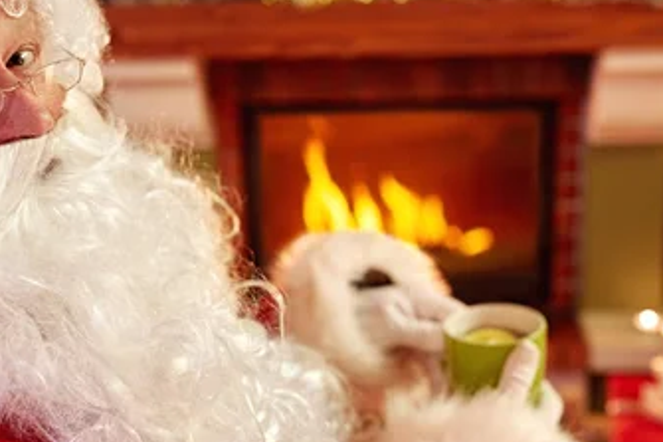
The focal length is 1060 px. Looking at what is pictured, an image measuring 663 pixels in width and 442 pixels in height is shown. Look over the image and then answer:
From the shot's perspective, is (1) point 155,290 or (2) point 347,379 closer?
(1) point 155,290

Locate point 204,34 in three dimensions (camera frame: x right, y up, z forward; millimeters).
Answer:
(-277, 407, 2298)

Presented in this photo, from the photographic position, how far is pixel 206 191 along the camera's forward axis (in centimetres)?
124

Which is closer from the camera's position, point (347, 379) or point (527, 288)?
point (347, 379)

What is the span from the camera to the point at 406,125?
2.57 m

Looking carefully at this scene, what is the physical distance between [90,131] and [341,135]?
5.08ft

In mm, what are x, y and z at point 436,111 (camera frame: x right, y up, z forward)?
(252, 262, 2537)

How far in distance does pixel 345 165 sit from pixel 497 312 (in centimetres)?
151

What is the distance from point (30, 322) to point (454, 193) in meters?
1.87

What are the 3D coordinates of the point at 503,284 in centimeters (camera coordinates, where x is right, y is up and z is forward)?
(43, -16, 264)

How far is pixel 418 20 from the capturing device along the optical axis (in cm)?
227

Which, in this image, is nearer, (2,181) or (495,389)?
(2,181)

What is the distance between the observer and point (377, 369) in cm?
125

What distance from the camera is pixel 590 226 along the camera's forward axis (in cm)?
253

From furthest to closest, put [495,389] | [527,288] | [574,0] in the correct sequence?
[527,288] > [574,0] > [495,389]

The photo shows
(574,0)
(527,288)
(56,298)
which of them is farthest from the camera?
(527,288)

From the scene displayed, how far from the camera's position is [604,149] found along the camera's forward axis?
2.47 metres

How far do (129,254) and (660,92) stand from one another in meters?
1.67

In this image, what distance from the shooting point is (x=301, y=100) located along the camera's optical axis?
2.47 meters

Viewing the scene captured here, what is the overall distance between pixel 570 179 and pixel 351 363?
143 centimetres

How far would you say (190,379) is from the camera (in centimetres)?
94

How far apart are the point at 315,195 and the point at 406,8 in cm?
57

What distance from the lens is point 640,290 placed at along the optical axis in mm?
2586
